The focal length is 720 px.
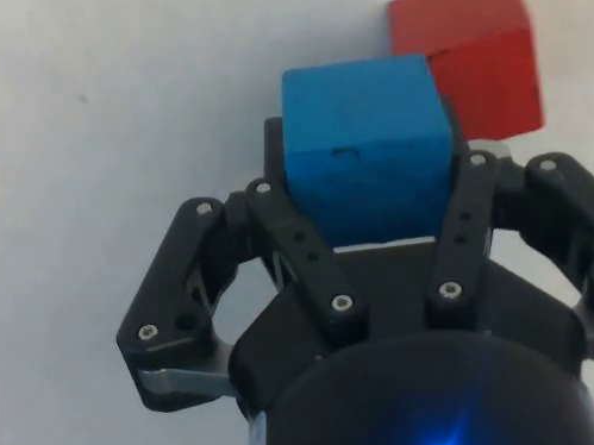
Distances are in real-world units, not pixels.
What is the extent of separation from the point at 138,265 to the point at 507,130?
0.226 metres

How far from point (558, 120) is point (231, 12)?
16.0 cm

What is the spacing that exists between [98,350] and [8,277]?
8.0cm

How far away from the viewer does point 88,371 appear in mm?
491

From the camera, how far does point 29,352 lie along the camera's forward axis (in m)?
0.477

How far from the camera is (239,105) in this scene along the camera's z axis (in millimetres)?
343

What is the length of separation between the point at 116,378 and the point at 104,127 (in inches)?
8.33

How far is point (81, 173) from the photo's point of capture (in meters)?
0.373

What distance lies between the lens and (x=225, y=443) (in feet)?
1.795

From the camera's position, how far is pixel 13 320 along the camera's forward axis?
0.455 metres

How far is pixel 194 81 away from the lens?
0.335 meters

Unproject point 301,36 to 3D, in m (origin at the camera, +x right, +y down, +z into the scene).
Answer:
(0.002, -0.081, 0.319)

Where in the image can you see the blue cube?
(364, 161)

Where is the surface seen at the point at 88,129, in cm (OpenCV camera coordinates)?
(-10.2, -4.6, 35.5)

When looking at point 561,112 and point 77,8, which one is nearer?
point 77,8

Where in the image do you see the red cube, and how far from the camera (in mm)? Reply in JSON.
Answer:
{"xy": [474, 54], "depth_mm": 269}

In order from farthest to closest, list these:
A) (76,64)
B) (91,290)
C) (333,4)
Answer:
1. (91,290)
2. (76,64)
3. (333,4)

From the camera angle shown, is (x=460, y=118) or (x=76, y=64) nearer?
(x=460, y=118)

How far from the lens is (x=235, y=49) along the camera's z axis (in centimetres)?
32.4
